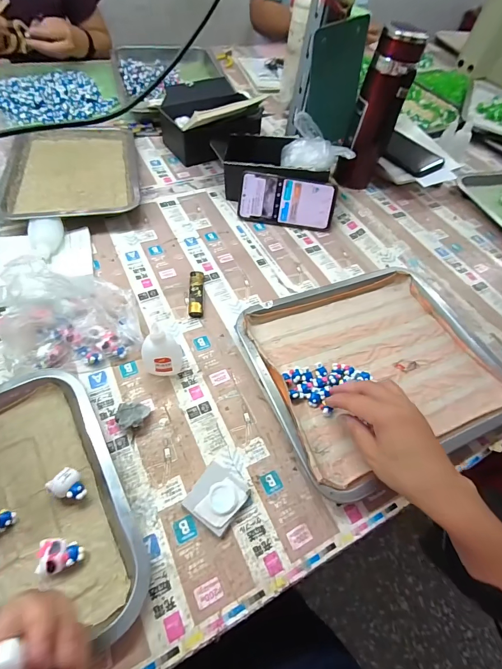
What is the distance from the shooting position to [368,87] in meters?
0.532

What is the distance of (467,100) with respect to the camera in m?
0.831

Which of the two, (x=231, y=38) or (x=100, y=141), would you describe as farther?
(x=231, y=38)

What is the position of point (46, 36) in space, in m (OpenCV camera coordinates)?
(-0.431, -0.629, 0.714)

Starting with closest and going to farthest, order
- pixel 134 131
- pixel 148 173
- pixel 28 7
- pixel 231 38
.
pixel 148 173
pixel 134 131
pixel 28 7
pixel 231 38

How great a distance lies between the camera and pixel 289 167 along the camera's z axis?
0.556 m

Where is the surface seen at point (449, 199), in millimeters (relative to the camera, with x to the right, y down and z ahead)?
(378, -258, 645)

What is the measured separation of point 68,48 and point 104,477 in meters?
0.911

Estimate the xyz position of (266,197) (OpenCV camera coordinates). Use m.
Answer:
(0.027, -0.232, 0.573)

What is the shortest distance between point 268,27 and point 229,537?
4.505 feet

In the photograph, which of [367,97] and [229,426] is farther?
[367,97]

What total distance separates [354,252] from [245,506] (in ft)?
1.408

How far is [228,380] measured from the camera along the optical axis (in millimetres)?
415

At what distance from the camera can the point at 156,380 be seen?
404 millimetres

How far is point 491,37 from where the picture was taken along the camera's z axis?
95.0 cm

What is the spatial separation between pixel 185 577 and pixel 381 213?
1.977 ft

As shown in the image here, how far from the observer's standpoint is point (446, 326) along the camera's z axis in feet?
1.603

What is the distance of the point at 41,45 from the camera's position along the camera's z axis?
0.712 meters

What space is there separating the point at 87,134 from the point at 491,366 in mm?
805

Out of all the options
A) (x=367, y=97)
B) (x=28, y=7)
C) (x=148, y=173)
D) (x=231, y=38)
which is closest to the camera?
(x=367, y=97)

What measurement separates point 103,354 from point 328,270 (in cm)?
35.2

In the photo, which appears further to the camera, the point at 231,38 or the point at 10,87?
the point at 231,38

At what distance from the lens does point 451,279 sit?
52.3cm
